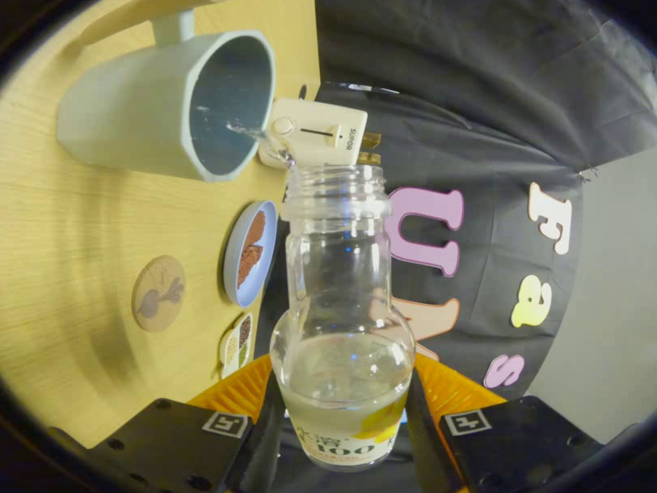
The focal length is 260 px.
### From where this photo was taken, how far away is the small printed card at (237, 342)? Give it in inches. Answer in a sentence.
From the lens, the small printed card at (237, 342) is about 18.9in away.

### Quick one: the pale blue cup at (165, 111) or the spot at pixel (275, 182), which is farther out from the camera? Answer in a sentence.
Comparing the pale blue cup at (165, 111) and the spot at pixel (275, 182), the more distant object is the spot at pixel (275, 182).

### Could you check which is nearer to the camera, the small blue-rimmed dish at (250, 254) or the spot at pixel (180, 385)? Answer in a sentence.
The nearer to the camera, of the small blue-rimmed dish at (250, 254) and the spot at pixel (180, 385), is the spot at pixel (180, 385).

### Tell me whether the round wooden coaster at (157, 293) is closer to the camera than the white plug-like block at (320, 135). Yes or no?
Yes.

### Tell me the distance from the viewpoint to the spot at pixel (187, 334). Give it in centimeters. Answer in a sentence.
The distance between the lens and the spot at pixel (187, 334) is 30.6cm.

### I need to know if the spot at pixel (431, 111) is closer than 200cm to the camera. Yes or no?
Yes.

